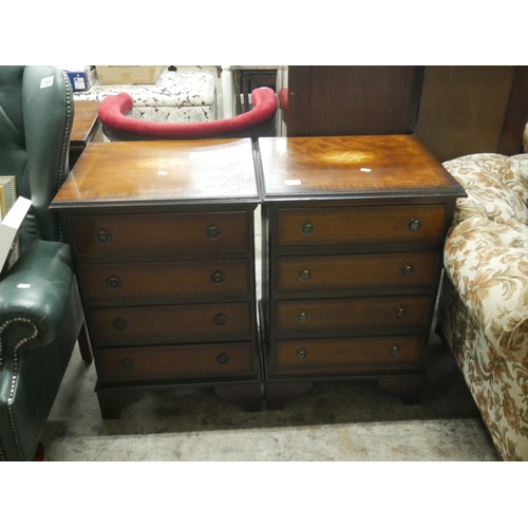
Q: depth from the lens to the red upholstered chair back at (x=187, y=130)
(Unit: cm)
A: 287.6
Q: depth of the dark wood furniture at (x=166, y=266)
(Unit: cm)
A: 239.2
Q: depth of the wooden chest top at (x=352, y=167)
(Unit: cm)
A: 242.9
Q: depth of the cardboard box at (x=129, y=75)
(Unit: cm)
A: 450.3
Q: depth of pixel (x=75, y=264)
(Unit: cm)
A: 238.1
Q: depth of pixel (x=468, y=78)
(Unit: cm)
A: 265.6
